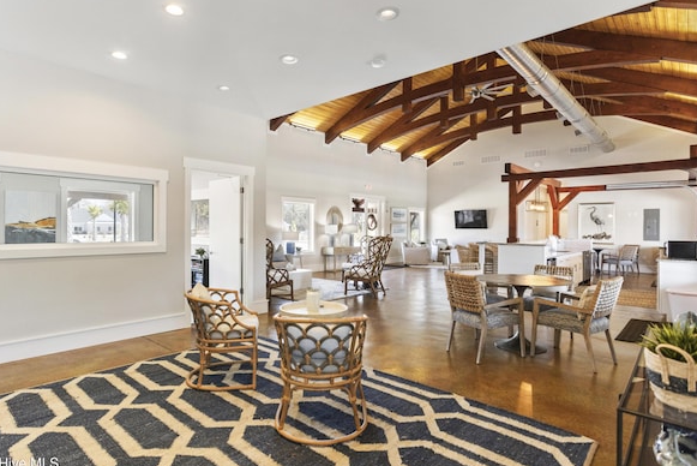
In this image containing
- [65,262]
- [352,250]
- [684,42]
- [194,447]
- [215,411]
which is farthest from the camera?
[352,250]

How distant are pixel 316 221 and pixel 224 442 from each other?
359 inches

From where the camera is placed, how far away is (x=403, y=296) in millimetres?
7399

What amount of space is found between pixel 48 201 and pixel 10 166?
1.49 ft

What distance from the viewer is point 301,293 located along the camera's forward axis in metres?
7.55

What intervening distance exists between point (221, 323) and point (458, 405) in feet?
6.18

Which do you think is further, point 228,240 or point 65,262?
point 228,240

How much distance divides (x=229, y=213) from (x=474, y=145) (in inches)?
426

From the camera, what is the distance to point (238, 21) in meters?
3.01

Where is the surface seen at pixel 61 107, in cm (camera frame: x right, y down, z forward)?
(-287, -125, 381)

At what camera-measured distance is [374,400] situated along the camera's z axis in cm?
289

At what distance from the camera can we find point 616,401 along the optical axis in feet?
9.67

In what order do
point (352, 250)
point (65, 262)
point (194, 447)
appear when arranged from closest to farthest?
point (194, 447) < point (65, 262) < point (352, 250)

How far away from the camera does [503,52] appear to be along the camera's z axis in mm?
4709

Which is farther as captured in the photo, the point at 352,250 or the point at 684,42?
the point at 352,250

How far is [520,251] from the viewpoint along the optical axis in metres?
8.02

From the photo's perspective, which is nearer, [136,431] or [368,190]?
[136,431]

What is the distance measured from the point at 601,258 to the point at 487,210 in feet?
12.0

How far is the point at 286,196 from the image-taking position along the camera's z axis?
10.4 metres

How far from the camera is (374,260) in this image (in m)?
7.30

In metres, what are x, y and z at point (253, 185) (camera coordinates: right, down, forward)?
(-1.36, -0.68, 5.56)

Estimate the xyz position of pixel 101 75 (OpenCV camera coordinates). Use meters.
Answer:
(-2.61, -1.66, 4.04)

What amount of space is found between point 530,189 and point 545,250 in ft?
7.05
